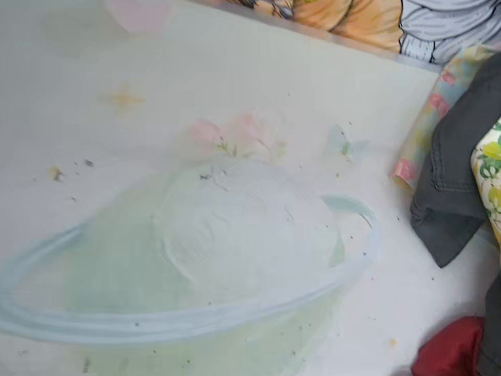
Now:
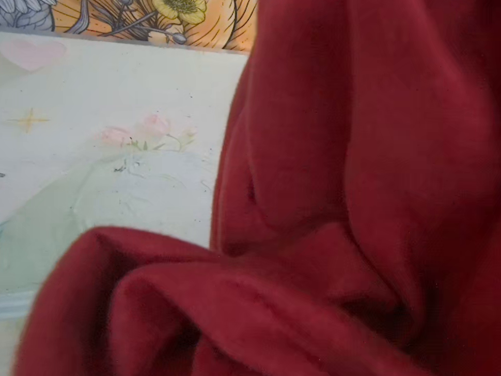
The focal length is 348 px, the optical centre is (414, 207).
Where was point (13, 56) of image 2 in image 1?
[117, 11]
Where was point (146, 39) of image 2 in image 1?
[252, 6]
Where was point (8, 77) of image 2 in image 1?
[109, 38]
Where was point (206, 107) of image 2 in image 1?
[303, 112]
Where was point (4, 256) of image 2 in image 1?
[80, 266]
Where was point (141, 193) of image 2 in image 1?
[223, 211]
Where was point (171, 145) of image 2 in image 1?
[261, 154]
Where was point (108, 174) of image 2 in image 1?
[193, 181]
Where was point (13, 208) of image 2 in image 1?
[96, 207]
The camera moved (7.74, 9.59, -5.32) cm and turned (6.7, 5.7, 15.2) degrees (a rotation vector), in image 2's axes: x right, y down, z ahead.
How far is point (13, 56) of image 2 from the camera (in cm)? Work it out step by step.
In image 1: (117, 11)
Lens distortion: small, but non-square pixels can throw off triangulation
Depth ≈ 36.3 cm
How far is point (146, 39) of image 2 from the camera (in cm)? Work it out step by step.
In image 1: (252, 6)
Lens distortion: small, but non-square pixels can throw off triangulation
Depth ≈ 45.5 cm
